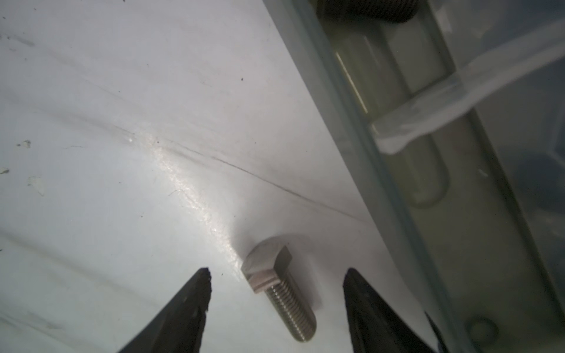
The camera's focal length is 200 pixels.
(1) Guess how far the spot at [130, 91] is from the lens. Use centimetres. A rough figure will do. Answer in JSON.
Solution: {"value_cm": 11}
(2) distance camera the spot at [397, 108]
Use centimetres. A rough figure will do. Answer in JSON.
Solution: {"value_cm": 10}
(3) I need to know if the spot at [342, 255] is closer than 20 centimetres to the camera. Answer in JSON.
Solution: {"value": true}
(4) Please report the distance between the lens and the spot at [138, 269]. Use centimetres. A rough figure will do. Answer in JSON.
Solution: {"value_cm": 12}
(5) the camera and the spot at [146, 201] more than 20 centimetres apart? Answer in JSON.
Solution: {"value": false}
